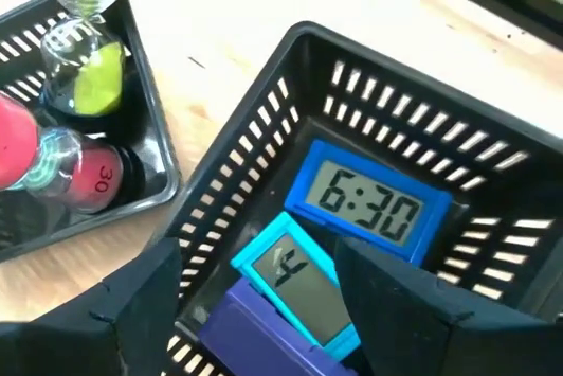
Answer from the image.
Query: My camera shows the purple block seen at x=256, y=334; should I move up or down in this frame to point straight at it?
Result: down
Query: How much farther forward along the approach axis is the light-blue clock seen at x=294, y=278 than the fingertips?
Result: about 31 millimeters
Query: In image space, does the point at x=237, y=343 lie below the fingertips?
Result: yes
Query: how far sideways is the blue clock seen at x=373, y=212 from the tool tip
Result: 50 millimeters right
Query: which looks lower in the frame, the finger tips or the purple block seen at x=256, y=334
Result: the purple block seen at x=256, y=334
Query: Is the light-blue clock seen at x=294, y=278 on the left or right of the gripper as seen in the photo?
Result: right
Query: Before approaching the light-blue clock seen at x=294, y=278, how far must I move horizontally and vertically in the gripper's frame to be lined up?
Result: 17 millimeters right; 34 millimeters down
